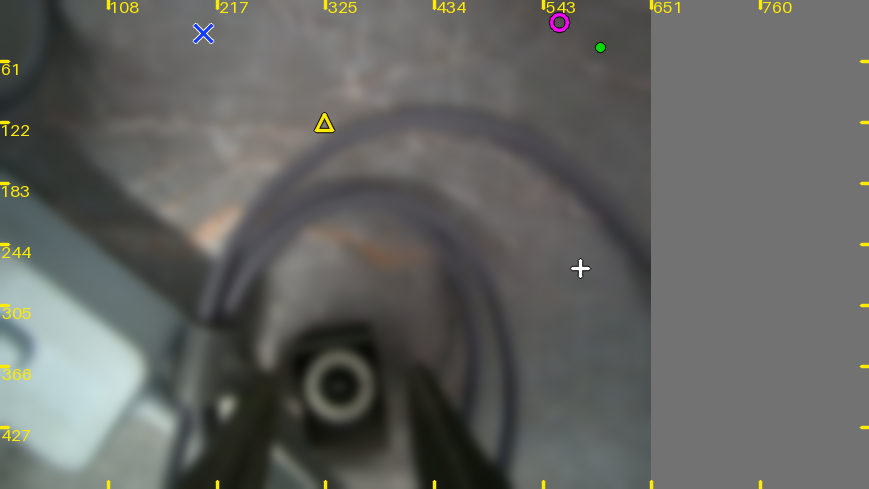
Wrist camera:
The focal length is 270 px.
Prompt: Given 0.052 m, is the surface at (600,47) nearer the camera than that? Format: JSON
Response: {"answer": false}

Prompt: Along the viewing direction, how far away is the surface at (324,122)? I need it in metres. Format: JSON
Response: {"answer_m": 0.091}

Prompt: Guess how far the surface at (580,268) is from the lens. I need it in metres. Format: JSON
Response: {"answer_m": 0.091}

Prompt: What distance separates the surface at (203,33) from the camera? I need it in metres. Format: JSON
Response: {"answer_m": 0.091}

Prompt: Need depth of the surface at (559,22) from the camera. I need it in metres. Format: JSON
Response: {"answer_m": 0.081}

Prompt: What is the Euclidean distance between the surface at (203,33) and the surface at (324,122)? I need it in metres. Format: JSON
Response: {"answer_m": 0.048}

